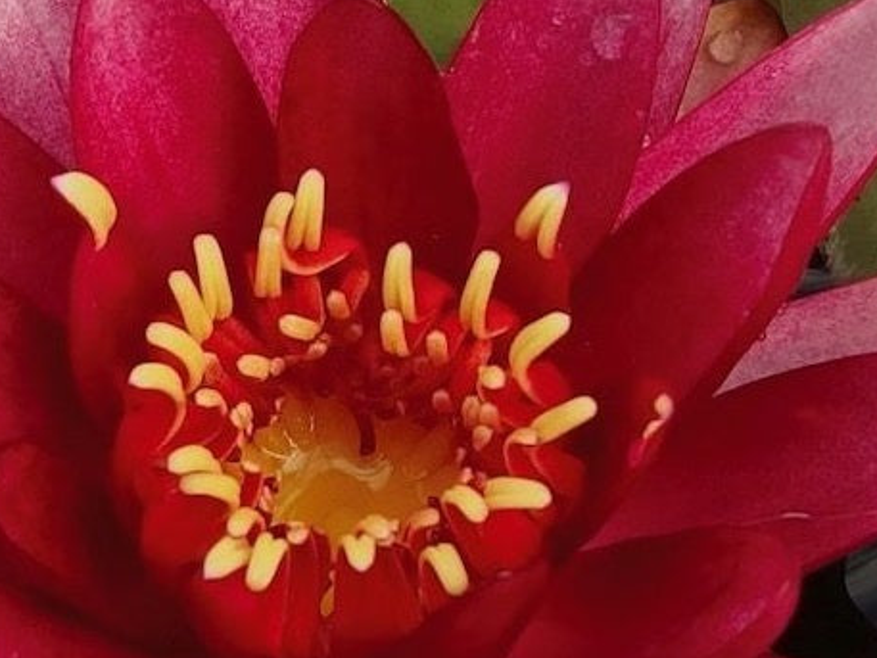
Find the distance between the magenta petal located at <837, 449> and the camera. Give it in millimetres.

175 millimetres.

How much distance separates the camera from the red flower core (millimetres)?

Its depth is about 198 millimetres.

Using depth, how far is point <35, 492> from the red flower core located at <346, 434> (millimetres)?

Just about 35 millimetres.

